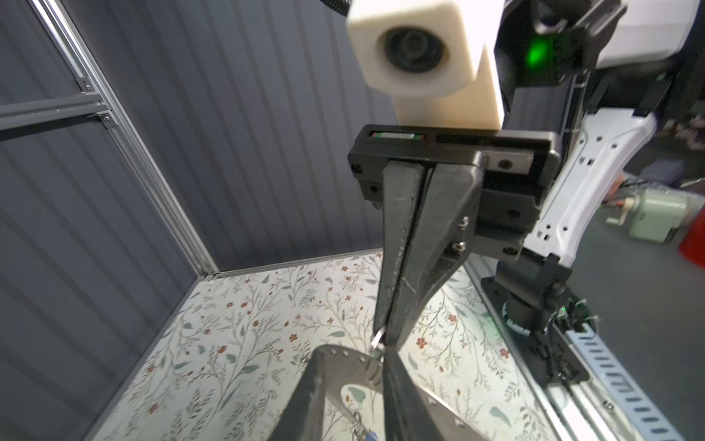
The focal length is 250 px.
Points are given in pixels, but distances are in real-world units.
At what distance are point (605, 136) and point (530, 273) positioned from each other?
187 millimetres

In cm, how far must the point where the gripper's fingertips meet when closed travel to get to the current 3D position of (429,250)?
5.4

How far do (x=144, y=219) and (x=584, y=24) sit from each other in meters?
0.802

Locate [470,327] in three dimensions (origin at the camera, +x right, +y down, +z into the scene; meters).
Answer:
(0.213, 0.180, 0.447)

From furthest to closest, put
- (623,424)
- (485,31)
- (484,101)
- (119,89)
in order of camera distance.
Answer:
(119,89) → (623,424) → (484,101) → (485,31)

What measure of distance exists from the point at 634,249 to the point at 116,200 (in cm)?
111.4

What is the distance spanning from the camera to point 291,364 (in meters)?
0.454

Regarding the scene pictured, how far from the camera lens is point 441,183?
0.113m

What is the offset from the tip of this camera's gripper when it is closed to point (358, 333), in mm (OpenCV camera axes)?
(11, 153, 385)

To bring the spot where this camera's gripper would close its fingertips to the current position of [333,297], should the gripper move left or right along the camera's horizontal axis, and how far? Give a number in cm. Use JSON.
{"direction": "left", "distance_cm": 4.3}

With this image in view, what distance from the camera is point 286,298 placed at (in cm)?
58.8

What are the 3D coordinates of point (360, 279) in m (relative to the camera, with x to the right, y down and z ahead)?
(0.018, 0.132, 0.594)

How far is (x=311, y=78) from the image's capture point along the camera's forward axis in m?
0.524

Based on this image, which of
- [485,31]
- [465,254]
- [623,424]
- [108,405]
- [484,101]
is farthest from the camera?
[108,405]

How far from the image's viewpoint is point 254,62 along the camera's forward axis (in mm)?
511

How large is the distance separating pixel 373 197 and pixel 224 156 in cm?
55.4

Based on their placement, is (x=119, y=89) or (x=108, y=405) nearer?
(x=108, y=405)

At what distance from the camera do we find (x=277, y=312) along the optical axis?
560 mm

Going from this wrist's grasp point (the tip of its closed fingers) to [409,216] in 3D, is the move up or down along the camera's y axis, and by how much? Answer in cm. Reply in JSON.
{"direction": "up", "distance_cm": 5.3}

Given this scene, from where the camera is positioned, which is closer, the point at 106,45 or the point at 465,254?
the point at 465,254

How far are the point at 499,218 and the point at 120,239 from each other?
0.720m

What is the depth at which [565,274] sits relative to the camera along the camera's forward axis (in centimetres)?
33.3

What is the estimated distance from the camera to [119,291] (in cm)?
52.5

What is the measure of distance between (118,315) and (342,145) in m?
0.590

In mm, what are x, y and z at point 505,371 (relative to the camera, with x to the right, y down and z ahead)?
(234, 217, 379)

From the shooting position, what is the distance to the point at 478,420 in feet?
1.111

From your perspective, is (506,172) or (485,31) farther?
(506,172)
